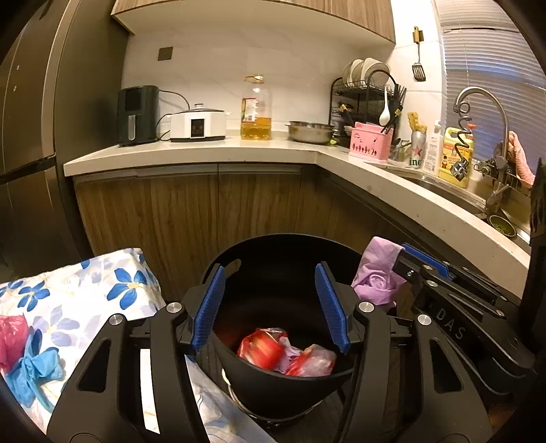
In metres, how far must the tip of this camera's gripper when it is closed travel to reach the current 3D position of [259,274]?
0.199

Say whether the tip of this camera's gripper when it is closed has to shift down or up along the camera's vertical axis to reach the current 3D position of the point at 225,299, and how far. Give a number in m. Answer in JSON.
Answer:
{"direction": "down", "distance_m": 0.086}

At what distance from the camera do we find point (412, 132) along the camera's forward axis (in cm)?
73.8

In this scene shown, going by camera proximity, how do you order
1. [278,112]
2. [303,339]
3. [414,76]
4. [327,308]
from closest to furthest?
1. [327,308]
2. [303,339]
3. [414,76]
4. [278,112]

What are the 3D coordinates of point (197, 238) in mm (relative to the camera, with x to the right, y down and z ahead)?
(-276, 81, 749)

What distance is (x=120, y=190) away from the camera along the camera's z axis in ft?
1.970

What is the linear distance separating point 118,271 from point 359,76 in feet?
4.034

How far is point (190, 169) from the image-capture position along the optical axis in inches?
25.30

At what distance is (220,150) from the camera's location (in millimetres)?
624

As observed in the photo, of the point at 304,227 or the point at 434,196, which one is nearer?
the point at 434,196

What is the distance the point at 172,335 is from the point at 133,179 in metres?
0.716

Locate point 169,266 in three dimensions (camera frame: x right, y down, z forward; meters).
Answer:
(-0.421, 0.205, 0.770)

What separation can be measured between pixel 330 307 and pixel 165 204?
0.706 meters

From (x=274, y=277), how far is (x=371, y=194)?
312 millimetres

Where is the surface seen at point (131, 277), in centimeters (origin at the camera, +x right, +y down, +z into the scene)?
(-24.3, 10.6, 29.3)

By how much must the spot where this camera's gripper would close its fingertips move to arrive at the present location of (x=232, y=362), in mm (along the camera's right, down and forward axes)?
(-32, 87, 10)

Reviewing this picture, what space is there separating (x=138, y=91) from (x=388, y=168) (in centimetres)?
114.7

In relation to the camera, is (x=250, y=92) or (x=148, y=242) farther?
(x=250, y=92)

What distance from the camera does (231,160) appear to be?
0.646 metres

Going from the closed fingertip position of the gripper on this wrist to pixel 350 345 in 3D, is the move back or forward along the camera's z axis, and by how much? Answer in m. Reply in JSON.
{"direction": "back", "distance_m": 0.067}

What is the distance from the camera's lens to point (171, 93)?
3.036ft

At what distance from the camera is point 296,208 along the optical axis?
794 mm

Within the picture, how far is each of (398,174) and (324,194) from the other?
29.7 cm

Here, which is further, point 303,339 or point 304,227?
point 304,227

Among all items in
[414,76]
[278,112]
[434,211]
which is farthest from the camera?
[278,112]

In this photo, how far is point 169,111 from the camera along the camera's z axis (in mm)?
968

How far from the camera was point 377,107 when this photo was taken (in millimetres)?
944
